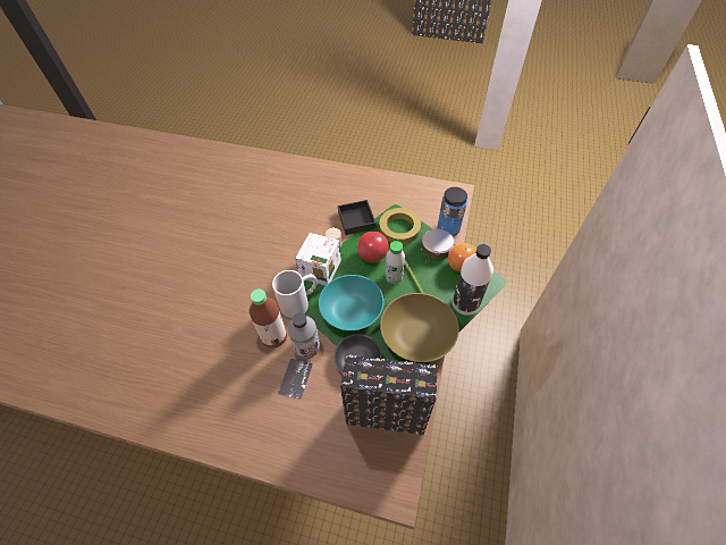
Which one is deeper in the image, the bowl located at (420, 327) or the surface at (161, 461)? surface at (161, 461)
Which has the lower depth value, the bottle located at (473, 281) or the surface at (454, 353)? bottle located at (473, 281)
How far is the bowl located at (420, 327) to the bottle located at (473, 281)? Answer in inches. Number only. 7.1
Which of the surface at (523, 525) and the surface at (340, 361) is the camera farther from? surface at (523, 525)
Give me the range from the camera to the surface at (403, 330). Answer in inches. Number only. 41.3
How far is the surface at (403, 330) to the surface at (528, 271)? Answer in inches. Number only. 49.8
